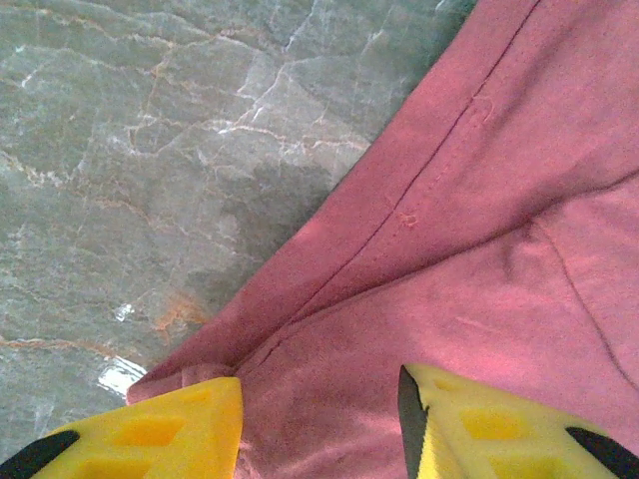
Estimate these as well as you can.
Relative to the camera, the spot at pixel (624, 275) sits at a depth of 11.8 centimeters.
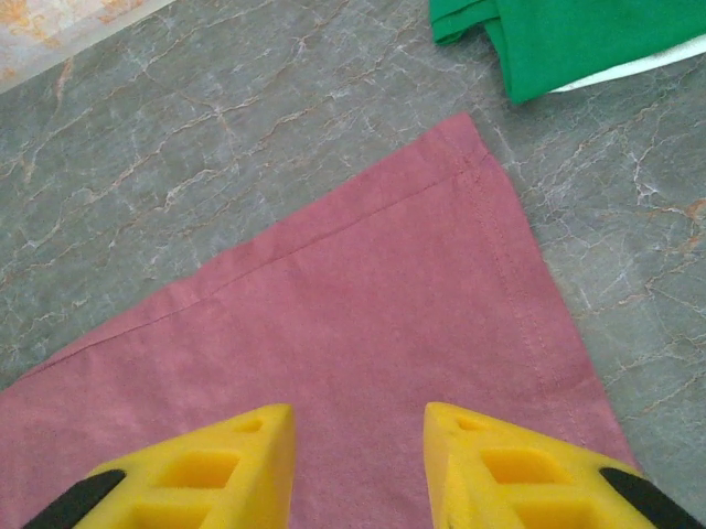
Relative to the camera, the spot at pixel (174, 90) sits at a depth of 29.4 centimeters.
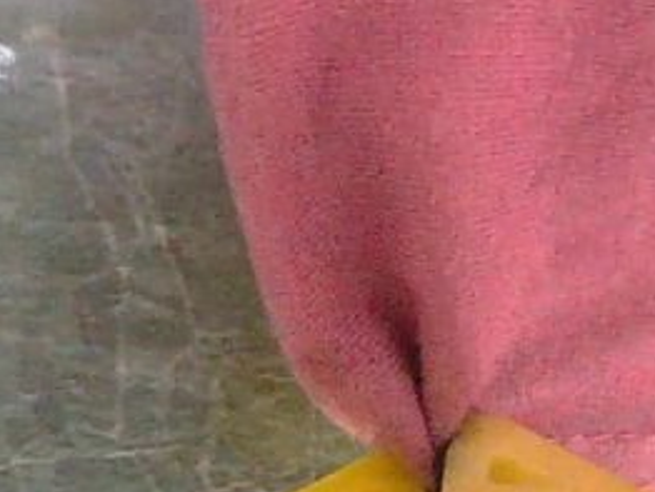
Relative to the camera, the spot at pixel (333, 33) sits at a depth of 8.0 centimeters.
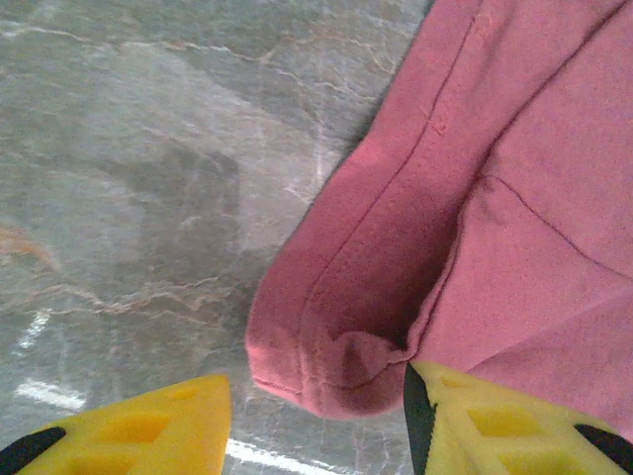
Relative to the camera, the spot at pixel (197, 310) sits at a depth of 11.7 centimeters.
